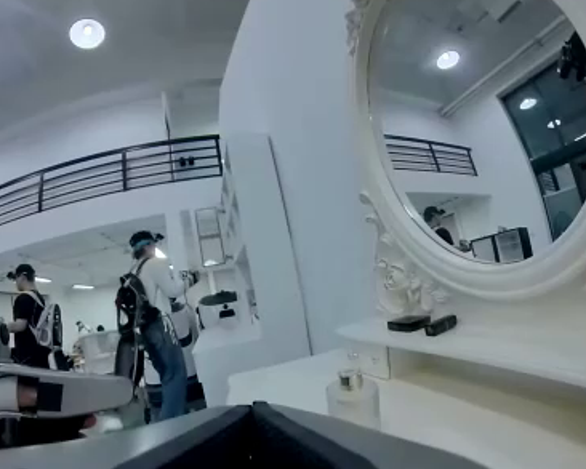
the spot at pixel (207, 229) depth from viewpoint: 11 ft
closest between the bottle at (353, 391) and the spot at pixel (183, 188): The bottle at (353, 391)
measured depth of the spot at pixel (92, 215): 9 ft
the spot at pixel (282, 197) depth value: 4 ft
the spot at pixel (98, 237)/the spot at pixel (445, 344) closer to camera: The spot at pixel (445, 344)
